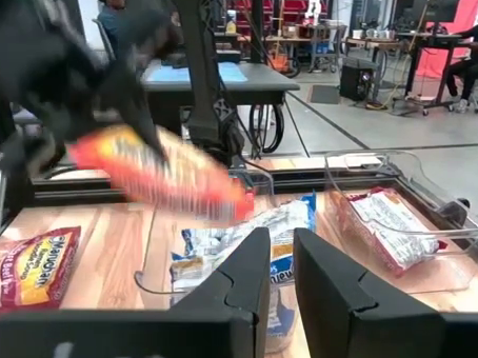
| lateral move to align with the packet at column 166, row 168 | 8cm to the left. |
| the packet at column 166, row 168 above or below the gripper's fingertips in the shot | Above. |
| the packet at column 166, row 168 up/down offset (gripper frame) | 3cm down. |
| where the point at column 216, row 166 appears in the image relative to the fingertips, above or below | Above. |
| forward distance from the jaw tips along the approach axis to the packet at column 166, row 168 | 17cm. |
